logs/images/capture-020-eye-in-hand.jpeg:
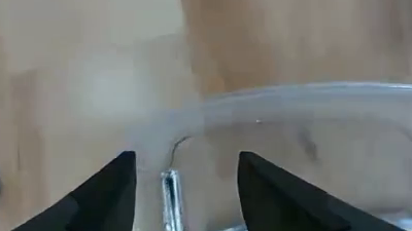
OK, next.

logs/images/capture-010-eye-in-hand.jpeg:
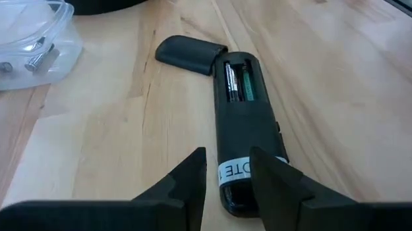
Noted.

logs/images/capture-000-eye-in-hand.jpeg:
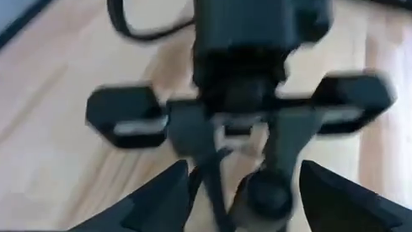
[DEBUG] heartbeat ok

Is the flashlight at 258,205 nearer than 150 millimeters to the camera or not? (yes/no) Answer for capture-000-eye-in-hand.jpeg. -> Yes.
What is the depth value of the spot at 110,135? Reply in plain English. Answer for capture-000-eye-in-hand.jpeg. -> It's about 179 millimeters away.
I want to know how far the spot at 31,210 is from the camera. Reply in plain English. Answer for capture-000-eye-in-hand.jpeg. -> Close to 222 millimeters.
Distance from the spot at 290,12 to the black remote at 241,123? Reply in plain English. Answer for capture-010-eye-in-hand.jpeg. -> Straight line: 192 millimeters.
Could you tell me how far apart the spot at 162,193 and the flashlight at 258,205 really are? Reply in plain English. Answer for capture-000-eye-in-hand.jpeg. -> approx 56 millimeters
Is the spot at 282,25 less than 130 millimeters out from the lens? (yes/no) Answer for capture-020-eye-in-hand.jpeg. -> No.
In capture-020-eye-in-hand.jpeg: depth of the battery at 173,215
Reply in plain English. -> It's roughly 168 millimeters from the lens.
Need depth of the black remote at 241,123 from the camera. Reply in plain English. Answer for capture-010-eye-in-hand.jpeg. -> The black remote at 241,123 sits about 138 millimeters away.
